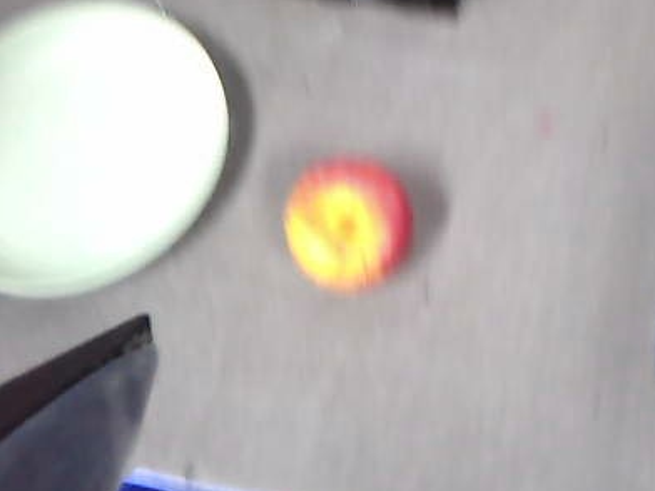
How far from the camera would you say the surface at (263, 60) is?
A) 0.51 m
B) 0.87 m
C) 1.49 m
A

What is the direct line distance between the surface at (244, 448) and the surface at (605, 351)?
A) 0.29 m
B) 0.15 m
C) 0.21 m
C

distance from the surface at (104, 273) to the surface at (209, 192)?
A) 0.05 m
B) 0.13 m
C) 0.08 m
C

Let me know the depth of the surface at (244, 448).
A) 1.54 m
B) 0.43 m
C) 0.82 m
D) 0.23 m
B

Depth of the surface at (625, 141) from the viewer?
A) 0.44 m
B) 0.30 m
A

